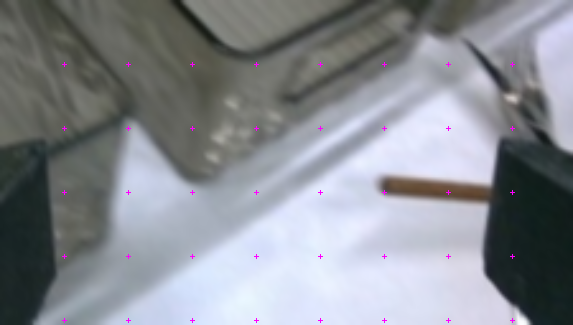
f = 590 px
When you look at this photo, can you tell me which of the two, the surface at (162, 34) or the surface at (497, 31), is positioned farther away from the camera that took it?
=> the surface at (497, 31)
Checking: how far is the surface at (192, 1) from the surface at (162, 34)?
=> 10.1 cm
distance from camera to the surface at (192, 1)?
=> 28.8 cm
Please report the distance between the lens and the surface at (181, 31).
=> 18.3 cm
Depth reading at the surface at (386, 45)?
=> 26.4 cm
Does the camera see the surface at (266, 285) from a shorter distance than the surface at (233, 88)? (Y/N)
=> N
